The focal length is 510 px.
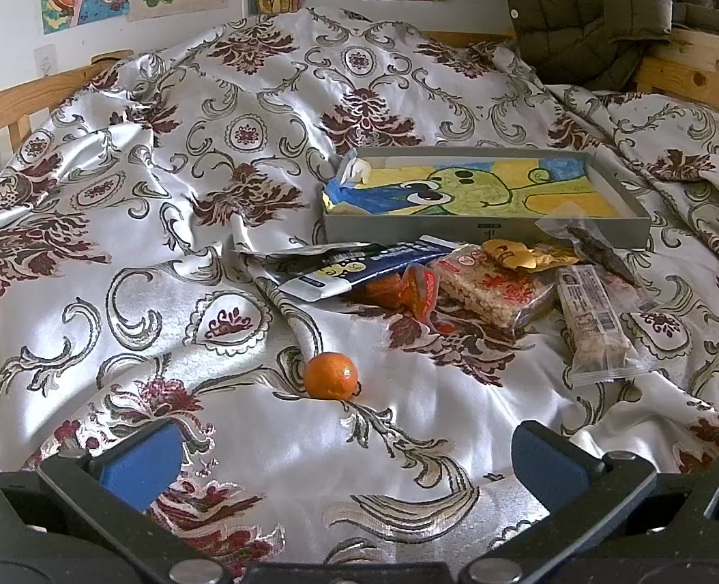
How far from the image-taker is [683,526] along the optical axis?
0.06 meters

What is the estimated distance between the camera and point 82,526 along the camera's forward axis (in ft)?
0.22

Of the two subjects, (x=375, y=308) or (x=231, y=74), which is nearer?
(x=375, y=308)

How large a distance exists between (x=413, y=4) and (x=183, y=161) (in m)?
0.83

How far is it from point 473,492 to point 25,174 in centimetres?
58.4

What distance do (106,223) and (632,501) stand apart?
0.46 metres

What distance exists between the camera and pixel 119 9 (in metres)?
1.03

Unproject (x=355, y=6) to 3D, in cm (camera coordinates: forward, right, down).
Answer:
(115.0, -0.6, -72.3)

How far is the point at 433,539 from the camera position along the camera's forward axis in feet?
0.62

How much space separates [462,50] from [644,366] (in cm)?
103.6

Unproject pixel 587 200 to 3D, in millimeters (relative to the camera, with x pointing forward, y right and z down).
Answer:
(598, 290, -116)

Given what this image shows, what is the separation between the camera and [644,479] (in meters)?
0.08

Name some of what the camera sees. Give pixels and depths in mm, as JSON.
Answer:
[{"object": "rice cracker pack", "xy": [499, 286], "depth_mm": 407}, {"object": "mandarin", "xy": [331, 375], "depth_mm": 308}, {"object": "blue packet", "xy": [362, 269], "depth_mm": 400}, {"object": "gold wrapper", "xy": [519, 254], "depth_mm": 418}, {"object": "bed", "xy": [1, 324], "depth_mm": 267}, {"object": "grey tray", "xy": [485, 232], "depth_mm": 491}]

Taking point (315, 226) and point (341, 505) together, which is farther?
point (315, 226)

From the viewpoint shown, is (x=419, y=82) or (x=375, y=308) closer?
(x=375, y=308)

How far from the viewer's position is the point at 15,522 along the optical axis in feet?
0.19

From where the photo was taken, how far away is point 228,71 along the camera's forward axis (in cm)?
81.3

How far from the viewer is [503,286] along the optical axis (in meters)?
0.41
